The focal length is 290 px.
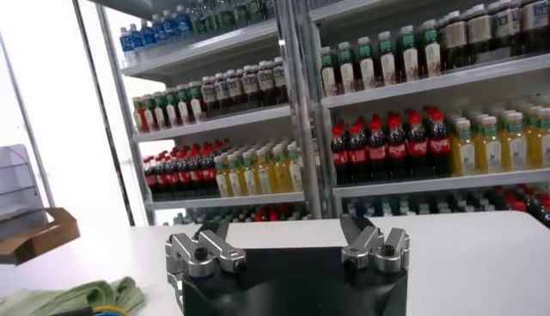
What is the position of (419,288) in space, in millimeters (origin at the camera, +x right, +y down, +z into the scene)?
(199, 178, 396)

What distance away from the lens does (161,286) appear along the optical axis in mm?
523

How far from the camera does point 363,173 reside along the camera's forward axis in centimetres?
110.3

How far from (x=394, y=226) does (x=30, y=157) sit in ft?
11.253

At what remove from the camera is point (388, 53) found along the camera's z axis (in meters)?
1.022

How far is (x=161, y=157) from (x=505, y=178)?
4.744 ft

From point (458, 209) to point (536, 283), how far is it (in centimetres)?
77.9

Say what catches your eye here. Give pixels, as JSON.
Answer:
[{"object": "shirt", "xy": [73, 296]}]

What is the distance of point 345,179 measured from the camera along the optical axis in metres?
1.128

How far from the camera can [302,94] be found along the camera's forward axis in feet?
3.289

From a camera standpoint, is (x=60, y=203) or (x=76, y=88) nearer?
(x=76, y=88)

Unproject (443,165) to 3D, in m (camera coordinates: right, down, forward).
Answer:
(0.587, 0.014, 1.007)

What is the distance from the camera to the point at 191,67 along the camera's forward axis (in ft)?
5.181

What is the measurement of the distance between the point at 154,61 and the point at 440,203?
1.440 meters

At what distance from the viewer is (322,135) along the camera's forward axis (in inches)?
48.14

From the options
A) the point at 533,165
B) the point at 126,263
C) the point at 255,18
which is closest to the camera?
the point at 126,263

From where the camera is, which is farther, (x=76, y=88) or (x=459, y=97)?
(x=76, y=88)

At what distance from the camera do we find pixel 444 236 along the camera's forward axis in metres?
0.511
